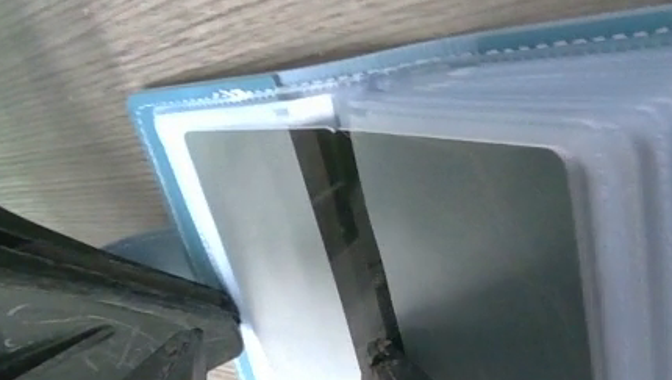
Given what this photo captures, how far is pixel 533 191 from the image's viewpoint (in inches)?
3.77

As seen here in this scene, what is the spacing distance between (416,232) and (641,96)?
41mm

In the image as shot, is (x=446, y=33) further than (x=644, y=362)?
Yes

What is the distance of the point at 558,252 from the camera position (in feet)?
0.32

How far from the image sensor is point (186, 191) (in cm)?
17.7

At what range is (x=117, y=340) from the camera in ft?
0.55

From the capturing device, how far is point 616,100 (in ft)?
0.30

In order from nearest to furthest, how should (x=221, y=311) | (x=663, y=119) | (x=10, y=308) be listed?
(x=663, y=119), (x=10, y=308), (x=221, y=311)

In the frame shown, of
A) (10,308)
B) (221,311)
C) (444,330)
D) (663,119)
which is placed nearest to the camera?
(663,119)

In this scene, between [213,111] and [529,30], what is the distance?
75mm

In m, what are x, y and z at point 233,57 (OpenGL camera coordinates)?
(-0.024, 0.030, -0.159)

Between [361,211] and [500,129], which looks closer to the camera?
[500,129]

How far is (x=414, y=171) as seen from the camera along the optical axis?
112 mm

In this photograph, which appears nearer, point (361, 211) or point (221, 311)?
point (361, 211)

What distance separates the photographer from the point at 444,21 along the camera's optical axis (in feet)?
0.41

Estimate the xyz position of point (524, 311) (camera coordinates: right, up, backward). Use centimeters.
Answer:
(2.9, -1.9, -10.5)

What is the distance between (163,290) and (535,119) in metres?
0.11

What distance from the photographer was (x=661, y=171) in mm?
89

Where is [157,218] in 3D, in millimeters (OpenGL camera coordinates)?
(-55, -9, -205)

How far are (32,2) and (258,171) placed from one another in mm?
99

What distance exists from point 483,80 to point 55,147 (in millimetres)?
161

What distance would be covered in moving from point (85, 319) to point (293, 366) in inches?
2.15

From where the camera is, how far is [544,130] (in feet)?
0.31
